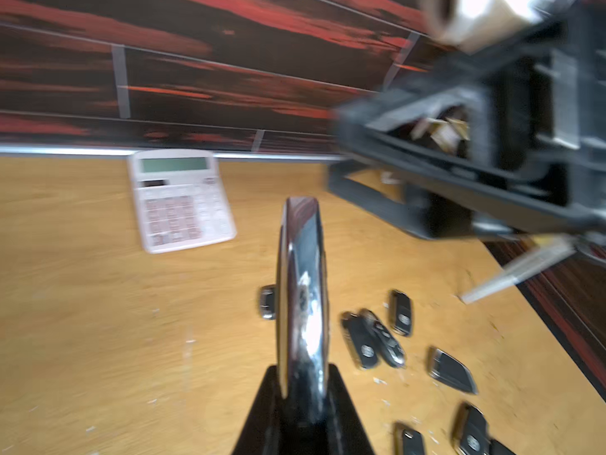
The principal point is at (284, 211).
Q1. camera frame is x right, y down, z forward. where is the white calculator, in centimeters?
A1. -16.4, -2.2, 40.4

Q2. Provide the 3D position vector of the car key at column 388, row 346 in the camera's frame, axes x right, y down, z forward, in centimeters.
A2. 12.5, 16.4, 38.4

Q3. Suppose the camera sits at the origin with axes x right, y down, z forward. Where, in centimeters, is the black key fob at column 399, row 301?
A3. 16.2, 12.3, 44.4

